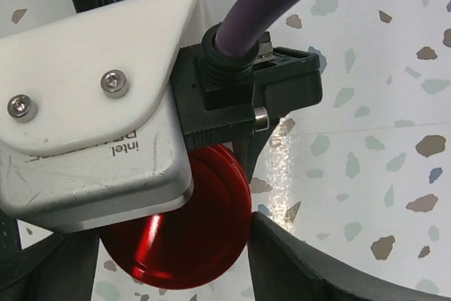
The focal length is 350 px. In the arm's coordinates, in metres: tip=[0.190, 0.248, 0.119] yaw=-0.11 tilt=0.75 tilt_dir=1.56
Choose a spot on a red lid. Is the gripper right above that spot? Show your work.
Red lid: at (180, 248)
Spot straight below the gripper: (172, 219)
Gap right in the picture: about 0.005 m
Gap up in the picture: about -0.007 m
Picture right, in the arm's axes = (cos(yaw), sin(yaw)) = (cos(-0.11), sin(-0.11)) = (0.994, -0.110)
Picture up, in the arm's axes = (-sin(yaw), cos(yaw)) = (0.110, 0.994)
Move = gap right * picture right + gap up * picture up = 0.005 * (0.994, -0.110) + (-0.007) * (0.110, 0.994) = (0.004, -0.008) m
Target = tip + move = (0.190, 0.248) + (0.004, -0.008) = (0.194, 0.240) m
Length of the move = sqrt(0.004^2 + (-0.008)^2) = 0.009 m
Lined up (within 0.02 m)? 0.009 < 0.02, so yes
